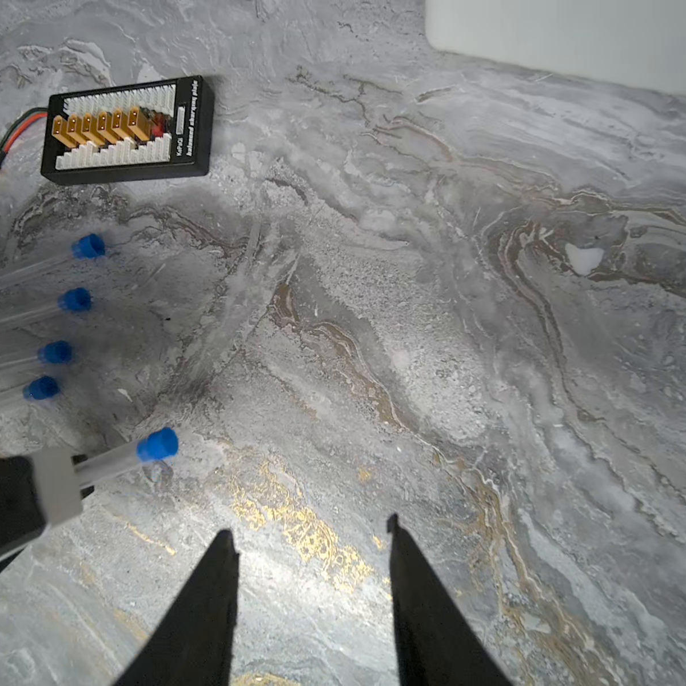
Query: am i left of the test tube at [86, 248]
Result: no
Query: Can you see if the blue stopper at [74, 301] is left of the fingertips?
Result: yes
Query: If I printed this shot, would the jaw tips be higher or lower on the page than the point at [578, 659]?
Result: The jaw tips are higher in the shot.
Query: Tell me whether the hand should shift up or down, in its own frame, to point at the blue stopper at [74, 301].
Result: Move the gripper down.
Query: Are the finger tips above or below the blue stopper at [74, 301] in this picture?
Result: In the picture, the finger tips are below the blue stopper at [74, 301].
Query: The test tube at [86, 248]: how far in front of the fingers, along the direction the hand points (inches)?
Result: Around 9.4 inches to go.
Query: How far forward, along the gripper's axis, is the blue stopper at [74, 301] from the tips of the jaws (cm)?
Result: That'd be 21.6 centimetres.
